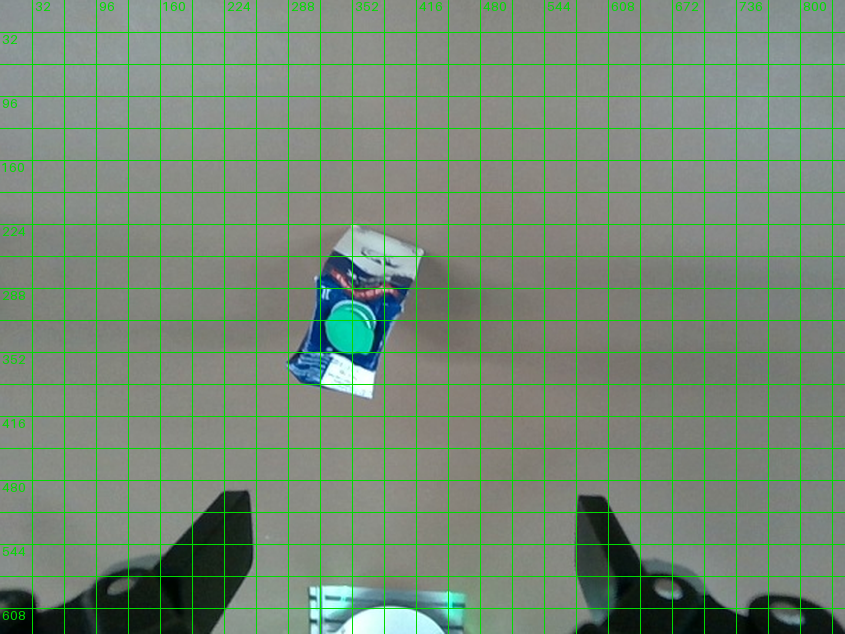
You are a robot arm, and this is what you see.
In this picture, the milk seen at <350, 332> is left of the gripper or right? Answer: Left.
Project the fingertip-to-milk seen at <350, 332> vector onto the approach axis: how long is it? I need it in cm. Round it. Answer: 21 centimeters.
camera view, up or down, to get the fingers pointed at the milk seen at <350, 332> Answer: Up.
